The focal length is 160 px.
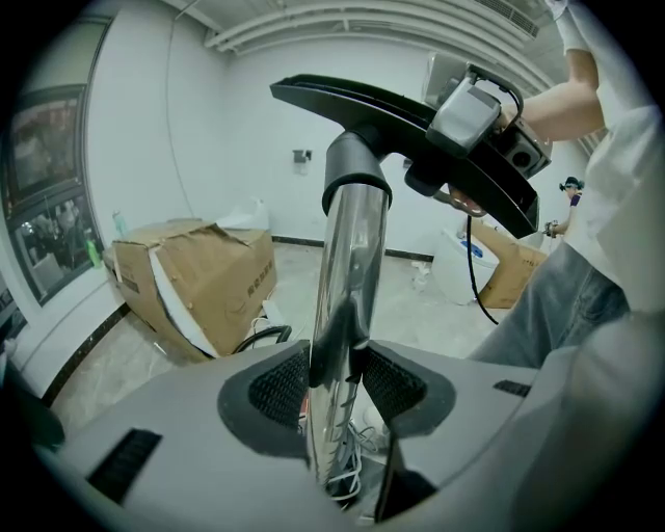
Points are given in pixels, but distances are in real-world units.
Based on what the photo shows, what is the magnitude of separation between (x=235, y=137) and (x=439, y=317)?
2.72 metres

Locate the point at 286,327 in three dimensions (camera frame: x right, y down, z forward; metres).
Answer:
(-0.240, 0.318, 0.718)

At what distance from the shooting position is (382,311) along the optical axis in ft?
3.60

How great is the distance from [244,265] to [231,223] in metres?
0.77

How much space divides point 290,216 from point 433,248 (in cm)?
179.2

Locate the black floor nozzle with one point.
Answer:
(384,105)

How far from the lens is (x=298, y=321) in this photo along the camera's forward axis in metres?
0.94

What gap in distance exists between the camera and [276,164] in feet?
4.88

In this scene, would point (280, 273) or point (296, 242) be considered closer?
point (280, 273)

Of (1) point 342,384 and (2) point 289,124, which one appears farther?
(2) point 289,124

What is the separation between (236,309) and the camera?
0.71m

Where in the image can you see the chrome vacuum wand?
(348, 271)

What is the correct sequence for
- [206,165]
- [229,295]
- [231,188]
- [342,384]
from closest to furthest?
[342,384] < [229,295] < [206,165] < [231,188]

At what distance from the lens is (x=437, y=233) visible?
165.4 cm

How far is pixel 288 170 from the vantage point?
4.979ft

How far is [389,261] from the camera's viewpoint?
1736 millimetres

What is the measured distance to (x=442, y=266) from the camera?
54.21 inches

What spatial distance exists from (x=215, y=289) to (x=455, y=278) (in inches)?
65.70

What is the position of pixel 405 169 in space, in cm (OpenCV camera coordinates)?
(71.3, -94.7, 137.7)
